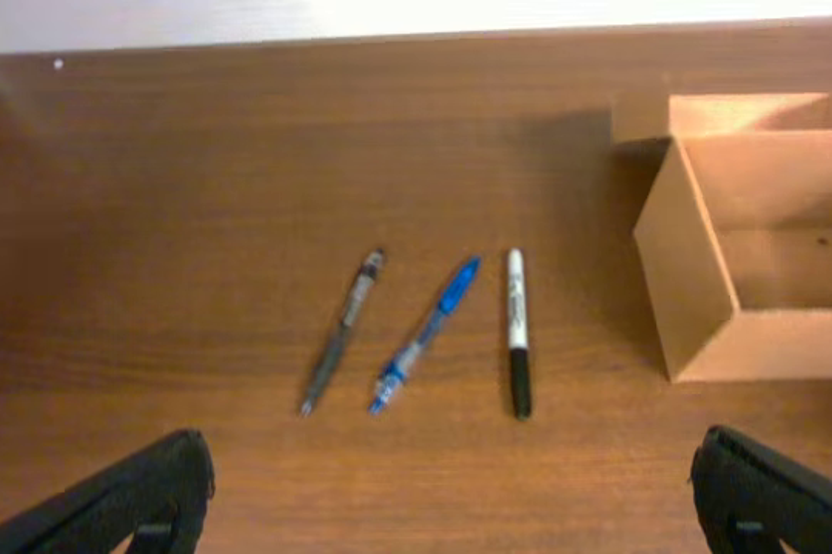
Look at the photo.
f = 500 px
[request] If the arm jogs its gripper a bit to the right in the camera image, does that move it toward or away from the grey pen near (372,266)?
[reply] away from
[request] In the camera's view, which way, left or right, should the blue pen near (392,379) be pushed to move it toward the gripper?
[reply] right
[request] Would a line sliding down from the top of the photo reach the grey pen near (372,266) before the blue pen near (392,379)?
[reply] yes
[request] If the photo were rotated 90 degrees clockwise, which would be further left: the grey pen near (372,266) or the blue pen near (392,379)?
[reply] the blue pen
